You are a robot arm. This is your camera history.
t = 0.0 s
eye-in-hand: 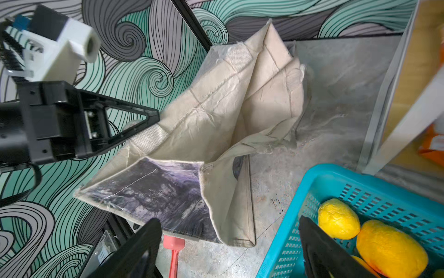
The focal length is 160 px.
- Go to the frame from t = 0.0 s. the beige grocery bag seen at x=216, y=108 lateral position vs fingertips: 1.4 cm left.
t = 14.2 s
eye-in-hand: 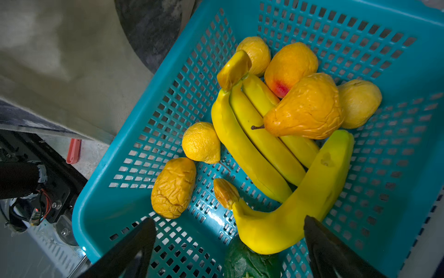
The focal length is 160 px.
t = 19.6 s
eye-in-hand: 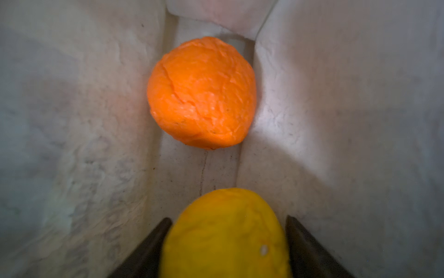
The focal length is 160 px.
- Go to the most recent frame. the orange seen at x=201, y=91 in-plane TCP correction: 1.4 cm left, 6.8 cm up.
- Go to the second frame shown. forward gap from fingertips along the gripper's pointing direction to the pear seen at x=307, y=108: 8.9 cm.
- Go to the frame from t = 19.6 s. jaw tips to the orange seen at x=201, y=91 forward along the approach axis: 3.3 cm.
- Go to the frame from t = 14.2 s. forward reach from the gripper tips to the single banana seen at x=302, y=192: 4.8 cm.
